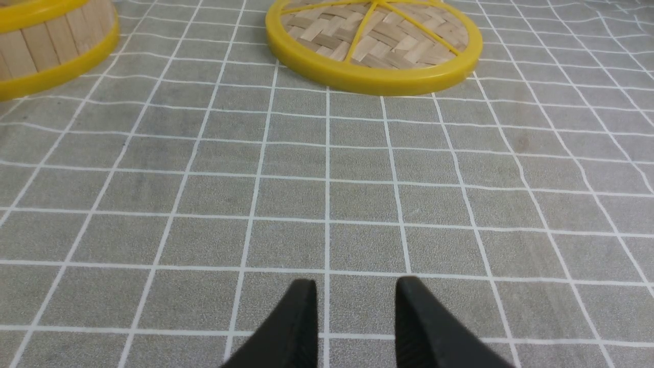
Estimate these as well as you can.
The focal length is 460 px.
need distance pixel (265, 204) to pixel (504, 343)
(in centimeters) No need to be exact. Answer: 17
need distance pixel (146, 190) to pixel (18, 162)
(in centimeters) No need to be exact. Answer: 9
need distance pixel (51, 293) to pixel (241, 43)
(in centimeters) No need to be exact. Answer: 31
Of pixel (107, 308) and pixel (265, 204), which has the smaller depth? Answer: pixel (107, 308)
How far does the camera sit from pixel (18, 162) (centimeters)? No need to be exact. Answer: 32
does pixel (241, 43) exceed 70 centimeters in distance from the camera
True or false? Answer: false
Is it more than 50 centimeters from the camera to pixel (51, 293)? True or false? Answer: false
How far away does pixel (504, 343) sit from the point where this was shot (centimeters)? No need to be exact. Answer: 25
